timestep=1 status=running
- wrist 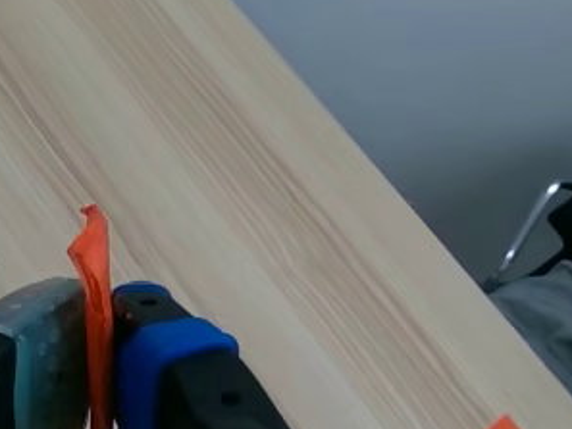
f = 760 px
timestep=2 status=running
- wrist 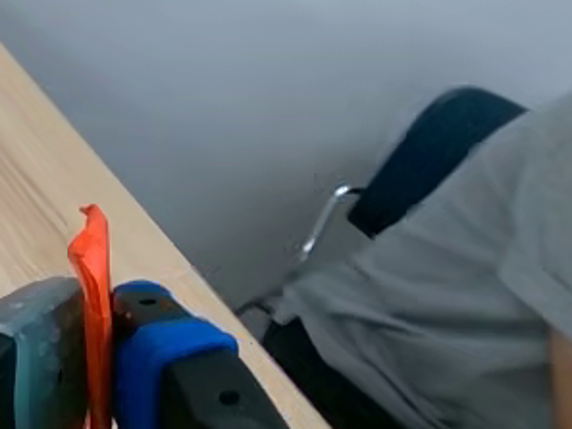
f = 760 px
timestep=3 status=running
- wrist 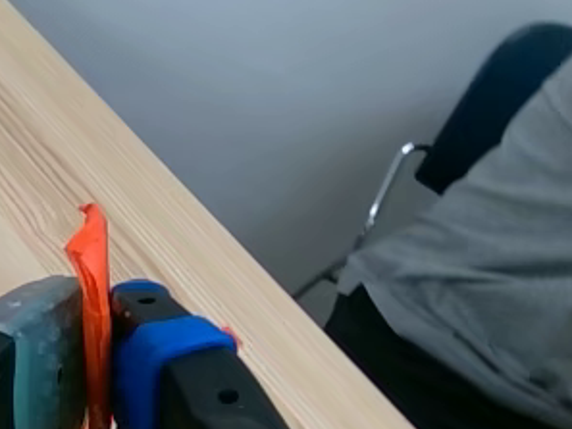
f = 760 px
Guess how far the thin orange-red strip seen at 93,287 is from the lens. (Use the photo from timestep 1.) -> 11.6 cm
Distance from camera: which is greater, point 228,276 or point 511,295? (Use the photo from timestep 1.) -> Point 511,295
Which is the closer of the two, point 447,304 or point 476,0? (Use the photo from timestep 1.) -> Point 447,304
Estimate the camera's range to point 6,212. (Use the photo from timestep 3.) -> 53.3 cm
